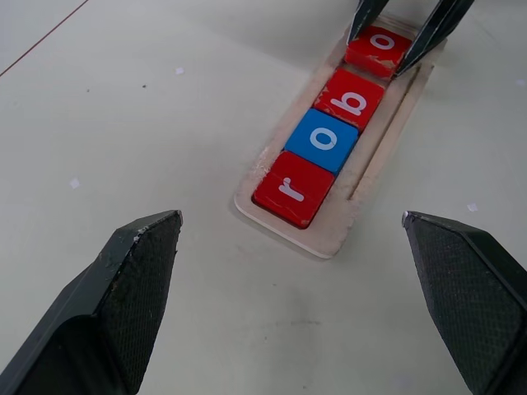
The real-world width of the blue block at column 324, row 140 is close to 3.2 centimetres.
